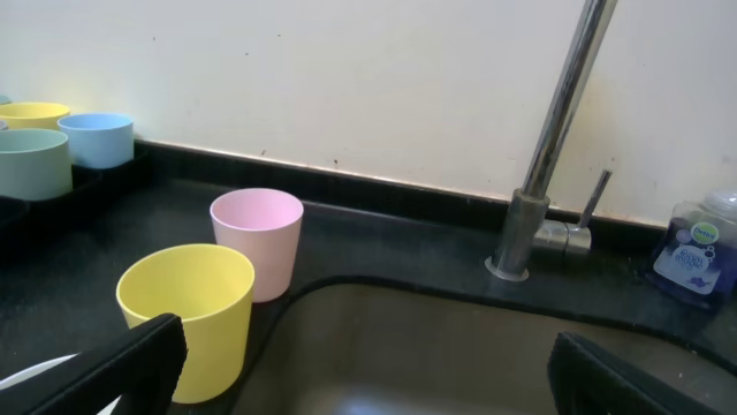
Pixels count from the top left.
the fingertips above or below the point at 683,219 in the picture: below
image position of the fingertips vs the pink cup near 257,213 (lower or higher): lower
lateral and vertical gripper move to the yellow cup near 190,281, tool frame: 12.6 cm left; 9.1 cm down
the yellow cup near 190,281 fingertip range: 20.6 cm
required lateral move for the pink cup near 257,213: left
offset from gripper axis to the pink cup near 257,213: 10.3 cm left; 8.7 cm down
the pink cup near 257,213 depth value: 34.1 cm
